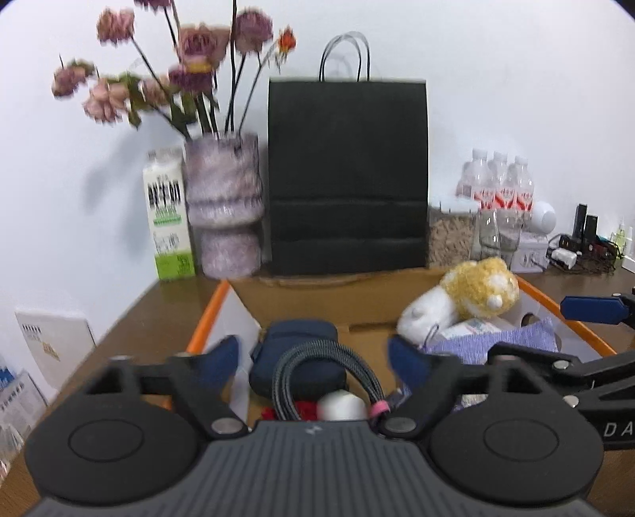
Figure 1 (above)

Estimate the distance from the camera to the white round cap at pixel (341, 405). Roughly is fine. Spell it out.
eighteen centimetres
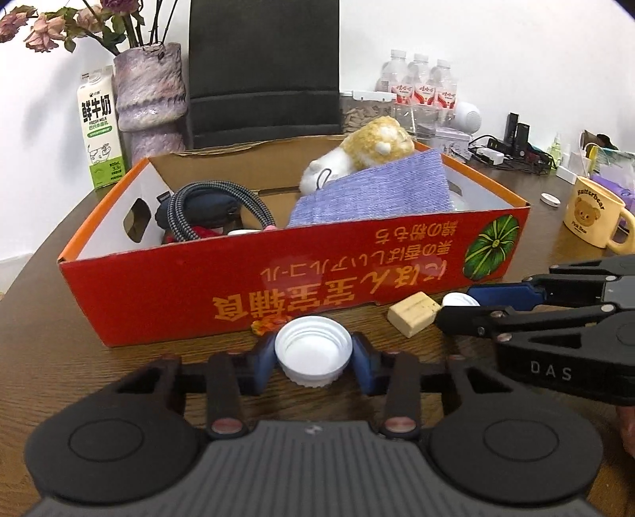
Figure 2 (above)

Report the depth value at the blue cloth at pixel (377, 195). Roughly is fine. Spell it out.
twenty-five centimetres
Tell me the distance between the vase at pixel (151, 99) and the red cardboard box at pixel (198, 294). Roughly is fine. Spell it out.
forty-two centimetres
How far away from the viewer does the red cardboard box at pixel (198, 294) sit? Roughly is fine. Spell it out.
fifteen centimetres
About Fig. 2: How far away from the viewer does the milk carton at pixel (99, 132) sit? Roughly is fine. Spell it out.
forty centimetres
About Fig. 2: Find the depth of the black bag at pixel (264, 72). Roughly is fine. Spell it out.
forty-one centimetres
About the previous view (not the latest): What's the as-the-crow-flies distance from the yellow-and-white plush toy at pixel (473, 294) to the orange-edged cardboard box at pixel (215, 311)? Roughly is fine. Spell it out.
twenty-four centimetres
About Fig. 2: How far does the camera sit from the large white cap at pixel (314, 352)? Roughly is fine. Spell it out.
fifteen centimetres
